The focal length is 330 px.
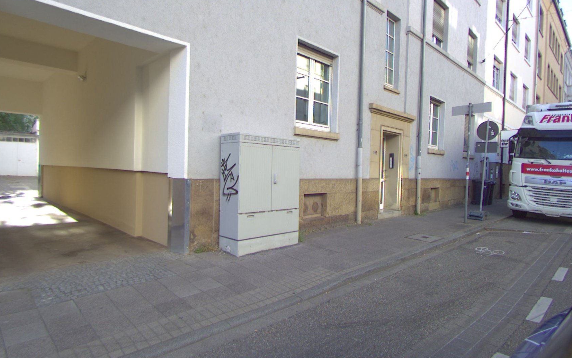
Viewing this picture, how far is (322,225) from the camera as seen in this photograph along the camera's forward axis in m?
7.43

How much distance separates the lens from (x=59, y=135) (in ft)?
32.9

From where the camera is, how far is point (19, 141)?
91.9 ft

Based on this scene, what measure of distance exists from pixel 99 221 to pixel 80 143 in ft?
7.84

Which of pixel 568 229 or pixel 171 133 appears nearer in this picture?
pixel 171 133

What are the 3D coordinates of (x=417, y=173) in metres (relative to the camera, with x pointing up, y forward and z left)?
(0.17, 11.05, -4.23)

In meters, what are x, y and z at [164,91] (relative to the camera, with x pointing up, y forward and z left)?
(1.41, 5.45, 2.03)

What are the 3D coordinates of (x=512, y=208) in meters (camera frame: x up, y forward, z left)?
(-1.10, 13.43, -8.71)

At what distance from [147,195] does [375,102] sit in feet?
19.5

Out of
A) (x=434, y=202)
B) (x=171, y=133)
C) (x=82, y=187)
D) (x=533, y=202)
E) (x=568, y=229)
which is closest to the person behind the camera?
(x=171, y=133)

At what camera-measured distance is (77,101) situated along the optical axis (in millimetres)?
8652

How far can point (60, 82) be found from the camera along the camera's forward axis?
990cm

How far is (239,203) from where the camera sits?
5084mm

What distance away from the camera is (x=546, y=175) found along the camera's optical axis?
1070cm

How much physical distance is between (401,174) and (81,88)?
363 inches

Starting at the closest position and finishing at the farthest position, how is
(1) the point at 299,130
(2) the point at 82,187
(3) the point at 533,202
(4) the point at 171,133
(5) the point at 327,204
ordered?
1. (4) the point at 171,133
2. (1) the point at 299,130
3. (5) the point at 327,204
4. (2) the point at 82,187
5. (3) the point at 533,202

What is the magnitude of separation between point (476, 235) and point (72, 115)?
35.4 feet

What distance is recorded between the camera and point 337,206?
7.83 m

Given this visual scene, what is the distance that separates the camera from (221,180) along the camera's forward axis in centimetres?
542

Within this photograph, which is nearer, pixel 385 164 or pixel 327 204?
pixel 327 204

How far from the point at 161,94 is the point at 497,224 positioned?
9.15 metres

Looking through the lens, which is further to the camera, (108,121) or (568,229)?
(568,229)

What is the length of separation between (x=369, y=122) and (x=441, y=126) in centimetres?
544
